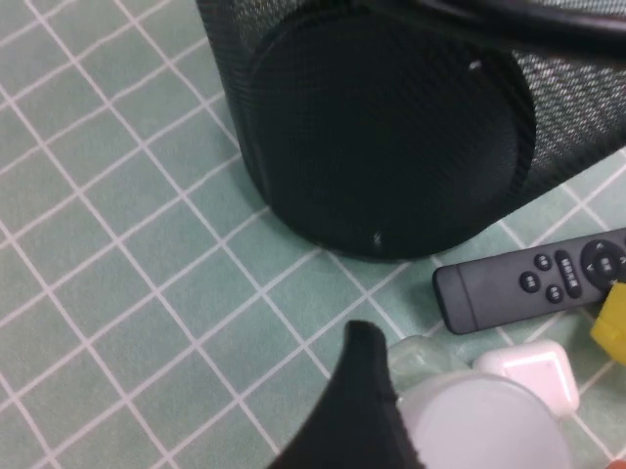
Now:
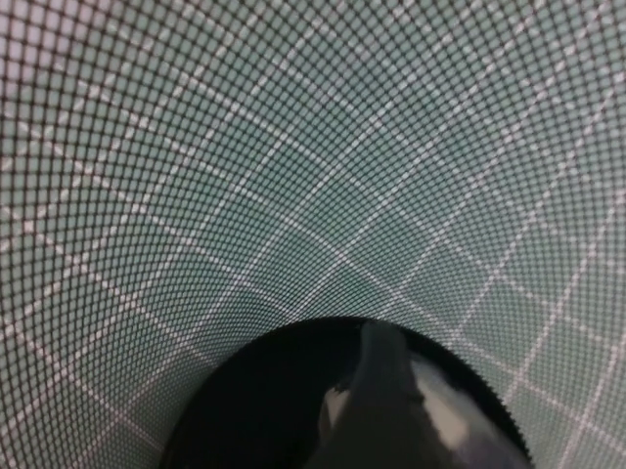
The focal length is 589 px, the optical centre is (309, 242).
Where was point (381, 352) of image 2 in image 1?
on the gripper
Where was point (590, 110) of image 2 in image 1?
out of view
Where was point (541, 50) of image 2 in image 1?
out of view
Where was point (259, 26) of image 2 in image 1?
out of view
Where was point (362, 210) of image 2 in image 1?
out of view
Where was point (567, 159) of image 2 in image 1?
out of view
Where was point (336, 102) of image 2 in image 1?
out of view
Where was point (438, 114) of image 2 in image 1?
out of view
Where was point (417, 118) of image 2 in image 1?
out of view
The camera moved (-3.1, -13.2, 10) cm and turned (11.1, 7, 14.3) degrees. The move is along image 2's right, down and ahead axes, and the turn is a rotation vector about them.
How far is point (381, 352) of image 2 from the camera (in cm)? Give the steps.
Same point in image 1: it moves with the camera, so can't triangulate
Estimated depth ≈ 10.2 cm
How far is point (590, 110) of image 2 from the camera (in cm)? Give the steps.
Same point in image 1: out of view, so can't triangulate
Estimated depth ≈ 40.7 cm
